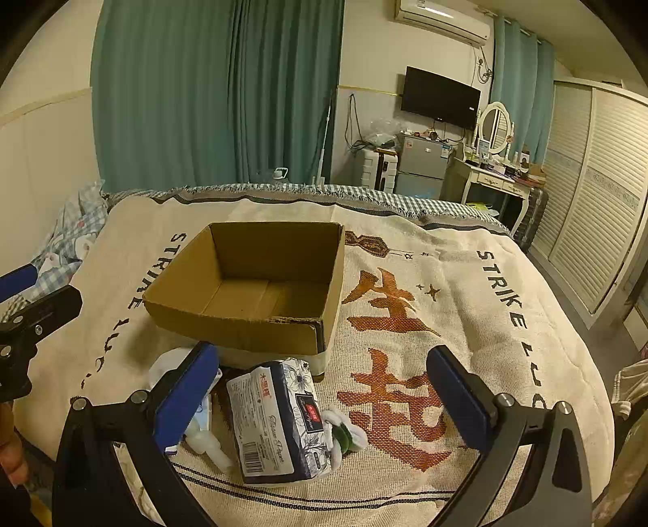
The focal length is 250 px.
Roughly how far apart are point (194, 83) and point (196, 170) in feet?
2.115

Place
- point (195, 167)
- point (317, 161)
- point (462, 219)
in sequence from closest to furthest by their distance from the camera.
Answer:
point (462, 219) → point (195, 167) → point (317, 161)

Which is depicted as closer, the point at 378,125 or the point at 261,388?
the point at 261,388

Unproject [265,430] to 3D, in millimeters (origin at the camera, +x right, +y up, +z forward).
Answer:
(-49, -132, 174)

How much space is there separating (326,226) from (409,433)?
0.296 m

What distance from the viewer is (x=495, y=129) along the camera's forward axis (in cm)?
166.6

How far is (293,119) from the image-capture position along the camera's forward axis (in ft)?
6.354

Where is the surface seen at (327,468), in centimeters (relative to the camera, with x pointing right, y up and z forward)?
(0.3, -16.5, 16.3)

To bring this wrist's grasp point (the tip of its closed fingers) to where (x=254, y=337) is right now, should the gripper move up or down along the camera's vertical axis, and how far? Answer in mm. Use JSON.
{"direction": "down", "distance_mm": 25}

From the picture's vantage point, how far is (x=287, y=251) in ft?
1.264

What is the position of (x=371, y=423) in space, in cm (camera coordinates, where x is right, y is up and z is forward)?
(5.4, -16.9, 23.9)

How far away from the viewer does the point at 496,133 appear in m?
1.688

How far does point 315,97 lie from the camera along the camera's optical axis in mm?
1834

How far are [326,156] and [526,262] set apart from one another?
2.005m

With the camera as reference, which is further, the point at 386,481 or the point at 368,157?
the point at 368,157

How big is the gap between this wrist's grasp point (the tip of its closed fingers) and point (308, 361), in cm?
13.0

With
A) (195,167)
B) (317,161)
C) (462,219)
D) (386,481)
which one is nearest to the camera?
(386,481)

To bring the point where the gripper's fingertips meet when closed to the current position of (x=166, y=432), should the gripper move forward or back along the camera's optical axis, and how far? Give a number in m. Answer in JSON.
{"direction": "back", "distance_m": 0.073}

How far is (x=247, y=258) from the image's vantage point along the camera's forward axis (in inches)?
15.84

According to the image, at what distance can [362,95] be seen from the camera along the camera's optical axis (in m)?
1.750

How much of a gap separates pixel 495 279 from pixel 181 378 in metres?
0.527

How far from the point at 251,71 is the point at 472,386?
2516mm

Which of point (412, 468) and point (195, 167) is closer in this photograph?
point (412, 468)

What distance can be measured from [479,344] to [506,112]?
2528 millimetres

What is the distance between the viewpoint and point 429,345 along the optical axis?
327 mm

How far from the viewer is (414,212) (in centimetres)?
66.2

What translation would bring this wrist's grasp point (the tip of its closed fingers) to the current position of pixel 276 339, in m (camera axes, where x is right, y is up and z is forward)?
(-0.045, -0.026, 0.095)
